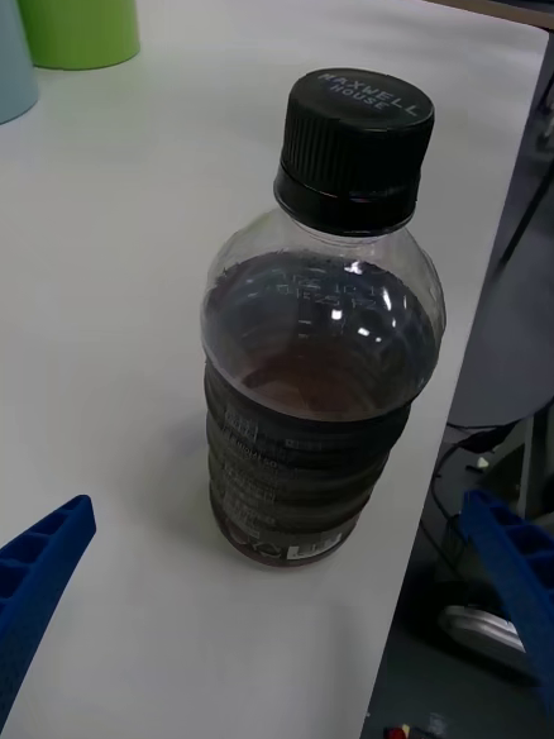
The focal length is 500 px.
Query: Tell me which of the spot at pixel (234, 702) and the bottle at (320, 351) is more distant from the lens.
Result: the spot at pixel (234, 702)
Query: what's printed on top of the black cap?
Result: the words "maxwell house"
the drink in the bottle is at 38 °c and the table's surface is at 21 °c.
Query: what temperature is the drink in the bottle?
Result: 38 °c
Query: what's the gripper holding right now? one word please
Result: nothing
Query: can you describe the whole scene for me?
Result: a clear plastic bottle with a black cap and dark liquid inside stands on a white table, between two blue gripper fingers. parts of a green and a light blue object show at the top left. off the table's right edge you can see a dark, cluttered floor area with some cables.
